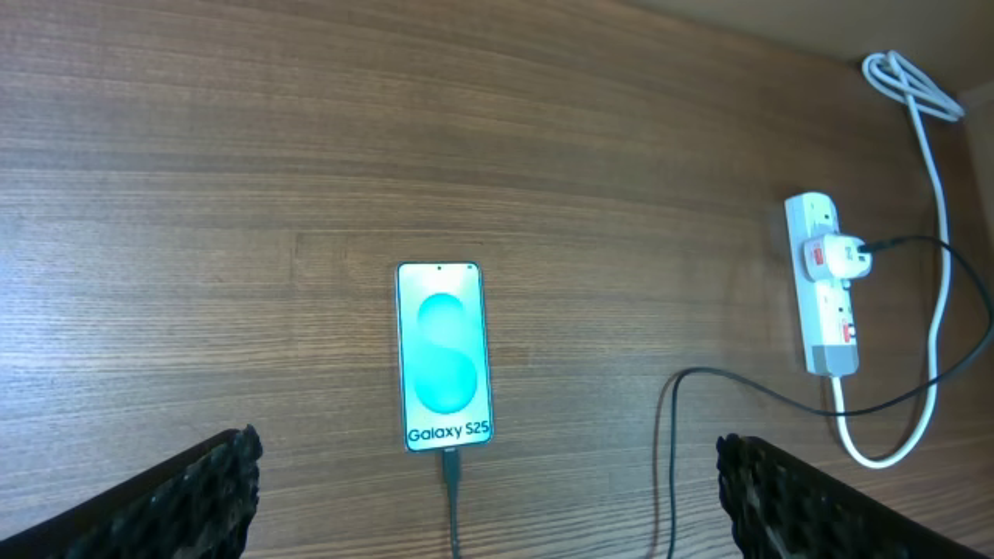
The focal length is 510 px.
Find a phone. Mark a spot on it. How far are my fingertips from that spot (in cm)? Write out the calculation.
Where the fingertips would meet: at (492, 458), depth ≈ 9.5 cm
Phone: at (440, 286), depth ≈ 40.5 cm
Ahead = object depth - fingertip depth = 40.5 - 9.5 = 31.0 cm
Right of the fingertips ≈ -4.5 cm
Down from the fingertips ≈ -2.9 cm
Straight-line distance = √(ahead² + right² + down²) = √(31.0² + (-4.5)² + (-2.9)²) = 31.5 cm
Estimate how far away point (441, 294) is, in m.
0.404
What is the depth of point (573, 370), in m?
0.444
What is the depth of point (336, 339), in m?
0.375
